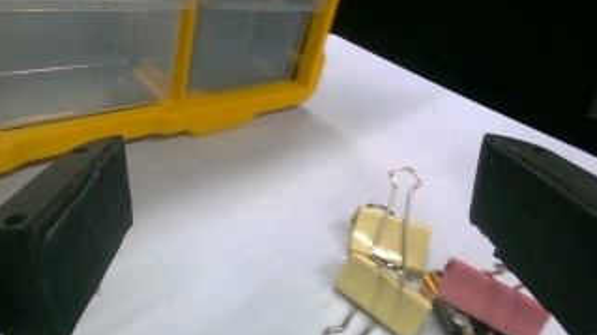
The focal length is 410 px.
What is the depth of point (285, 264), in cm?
20.8
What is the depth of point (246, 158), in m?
0.282
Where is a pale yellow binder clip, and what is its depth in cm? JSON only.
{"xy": [382, 283], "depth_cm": 18.6}
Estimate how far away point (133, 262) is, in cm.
18.8
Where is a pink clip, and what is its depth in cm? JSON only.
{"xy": [474, 292], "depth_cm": 18.1}
